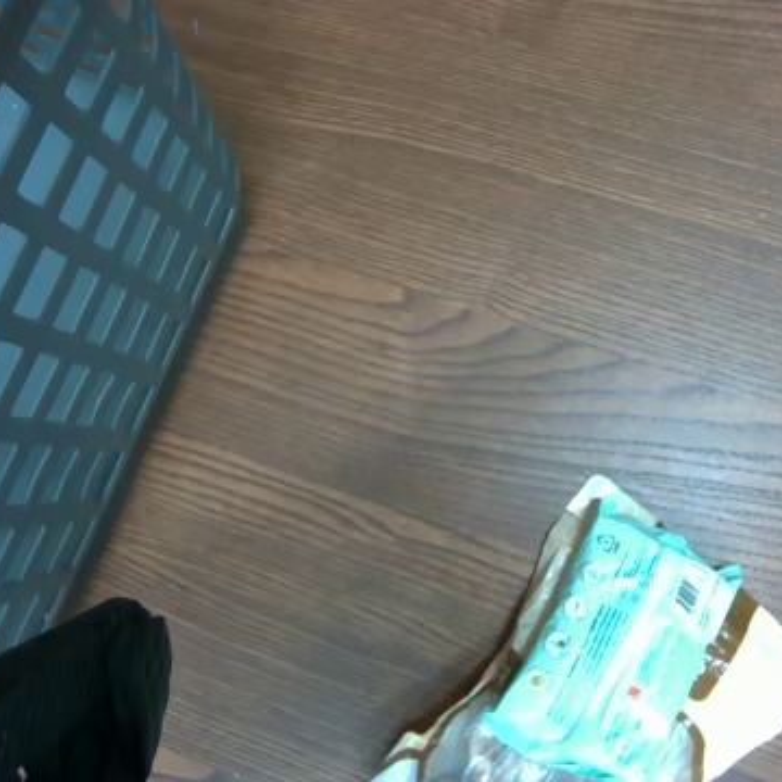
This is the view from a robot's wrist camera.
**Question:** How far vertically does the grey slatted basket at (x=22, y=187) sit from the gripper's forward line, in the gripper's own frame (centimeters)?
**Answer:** 3.2 centimetres up

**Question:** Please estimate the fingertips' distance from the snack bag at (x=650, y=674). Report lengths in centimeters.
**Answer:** About 26.9 centimetres

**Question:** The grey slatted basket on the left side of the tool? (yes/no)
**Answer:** Yes

